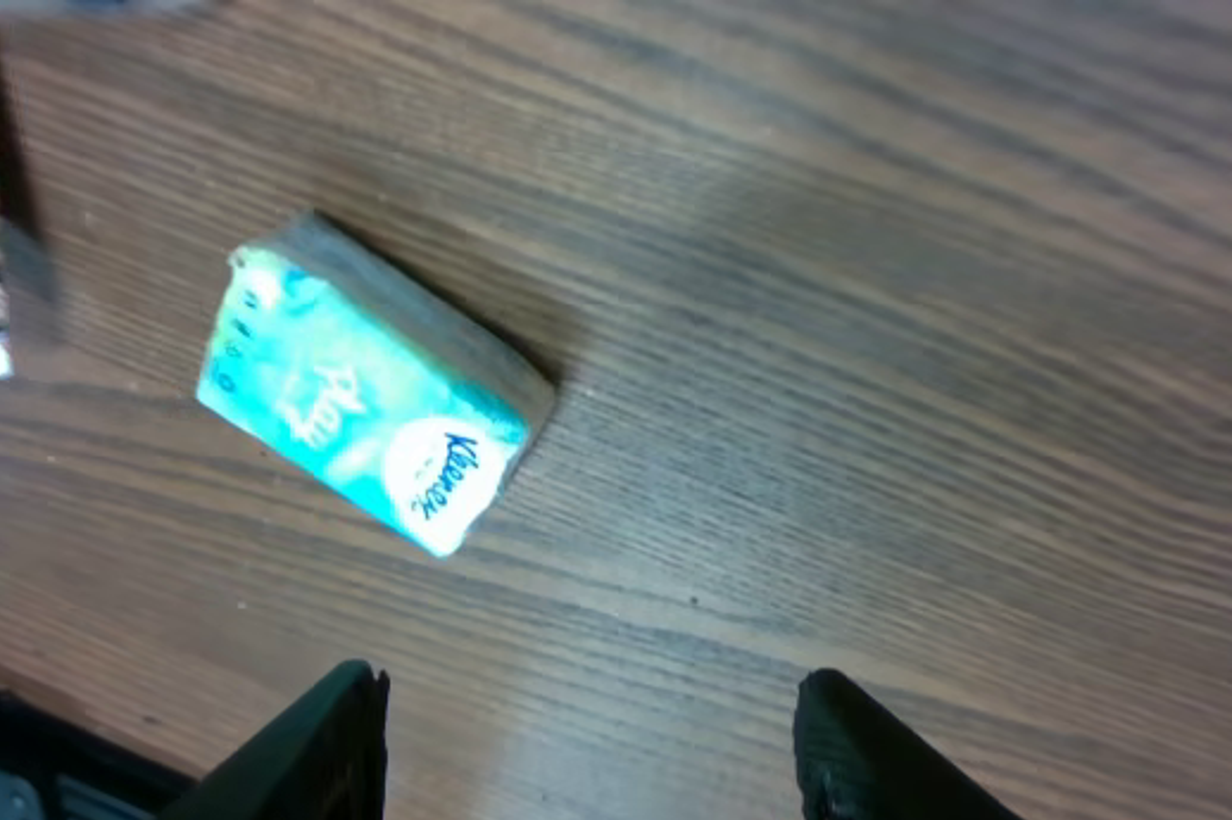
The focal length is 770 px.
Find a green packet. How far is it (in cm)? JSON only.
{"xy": [367, 381], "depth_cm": 16.8}
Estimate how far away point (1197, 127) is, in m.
0.13
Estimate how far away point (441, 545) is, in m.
0.19
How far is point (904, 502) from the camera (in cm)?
17.8
